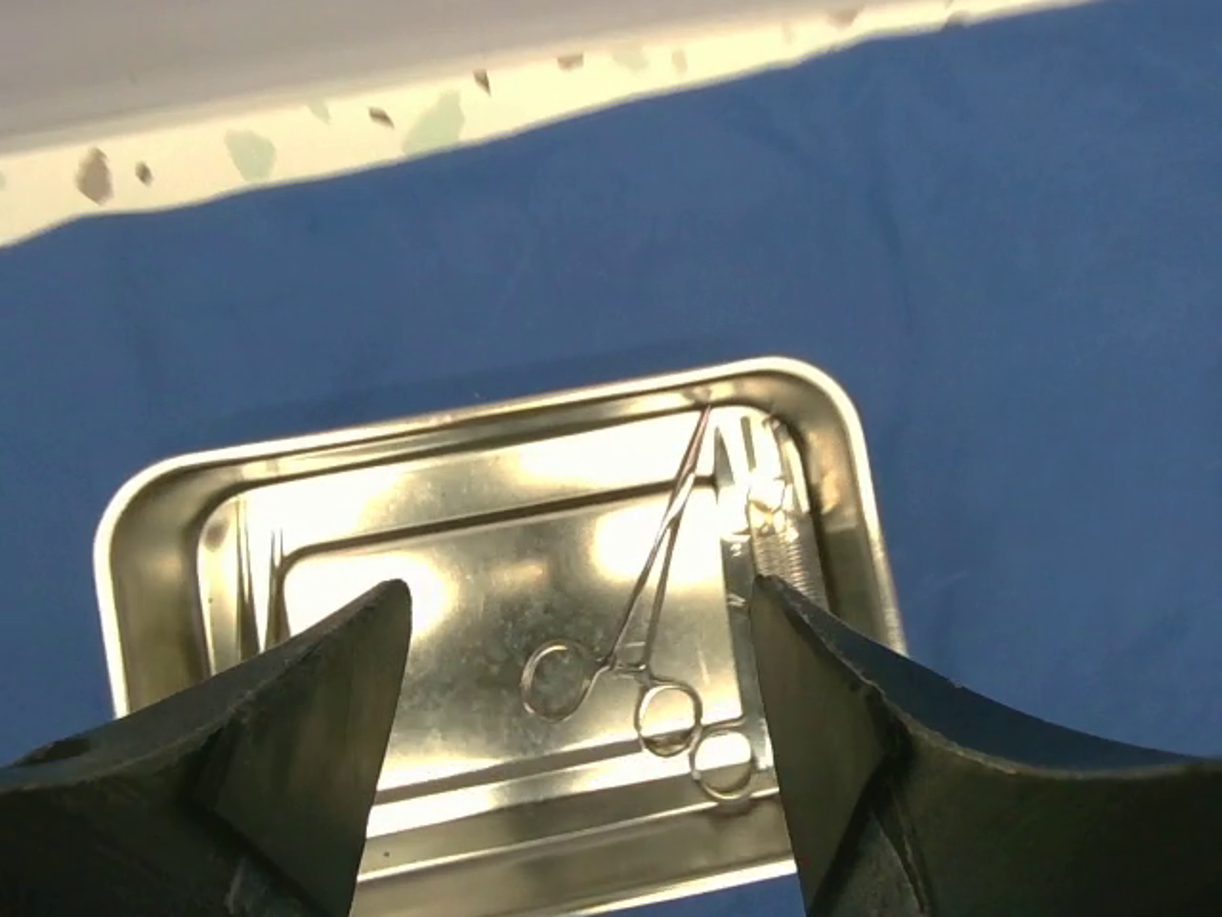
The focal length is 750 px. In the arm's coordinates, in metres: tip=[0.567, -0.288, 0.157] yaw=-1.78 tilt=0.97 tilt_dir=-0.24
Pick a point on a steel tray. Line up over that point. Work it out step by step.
Steel tray: pixel (476, 411)
Going straight down, the gripper lands at: (579, 576)
Offset right in the image ≈ -0.035 m
Offset up in the image ≈ 0.055 m
Image right, in the arm's axes = (cos(yaw), sin(yaw)) = (cos(-1.78), sin(-1.78)) = (-0.208, -0.978)
Image up, in the arm's axes = (-sin(yaw), cos(yaw)) = (0.978, -0.208)
Move = offset right × image right + offset up × image up = -0.035 × (-0.208, -0.978) + 0.055 × (0.978, -0.208) = (0.061, 0.023) m
Target = tip + move = (0.567, -0.288) + (0.061, 0.023) = (0.628, -0.265) m
Distance to move = √(0.061² + 0.023²) = 0.065 m
Already lined up (within 0.02 m)? 0.065 ≥ 0.02, so no
